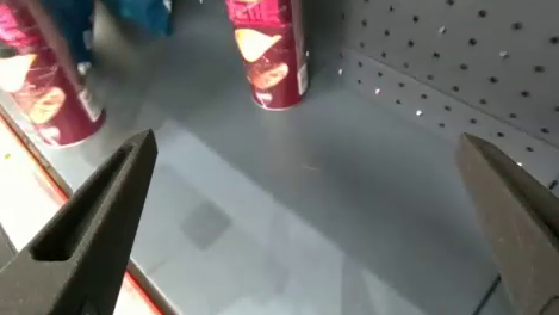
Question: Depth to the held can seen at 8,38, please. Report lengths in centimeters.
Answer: Close to 27.8 centimeters.

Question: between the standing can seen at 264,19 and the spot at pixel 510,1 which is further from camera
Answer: It's the standing can seen at 264,19.

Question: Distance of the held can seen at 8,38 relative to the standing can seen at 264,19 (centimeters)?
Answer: ~19.3 centimeters

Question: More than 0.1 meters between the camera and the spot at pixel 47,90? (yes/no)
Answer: Yes.

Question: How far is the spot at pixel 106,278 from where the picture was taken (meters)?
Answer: Approximately 0.087 meters.

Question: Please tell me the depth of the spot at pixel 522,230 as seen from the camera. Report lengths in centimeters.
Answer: Estimated at 8.8 centimeters.

